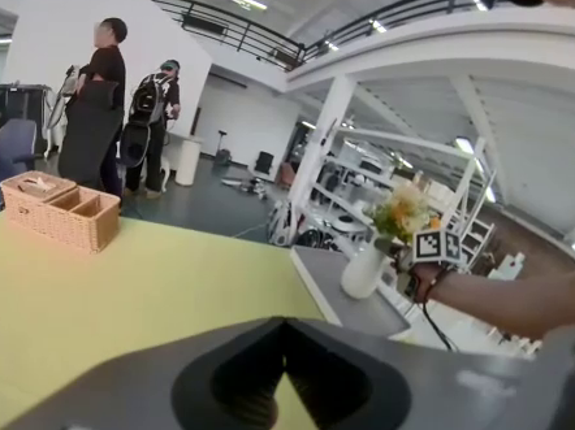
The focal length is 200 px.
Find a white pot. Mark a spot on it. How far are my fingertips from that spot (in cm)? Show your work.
Where the fingertips would meet: pixel (292, 314), depth ≈ 11.0 cm
White pot: pixel (362, 274), depth ≈ 50.5 cm
Ahead = object depth - fingertip depth = 50.5 - 11.0 = 39.5 cm
Right of the fingertips ≈ 21.9 cm
Down from the fingertips ≈ 8.5 cm
Total distance = sqrt(ahead^2 + right^2 + down^2) = sqrt(39.5^2 + 21.9^2 + 8.5^2) = 46.0 cm
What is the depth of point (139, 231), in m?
0.466
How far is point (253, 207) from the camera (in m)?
2.990
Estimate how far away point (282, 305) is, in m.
0.438
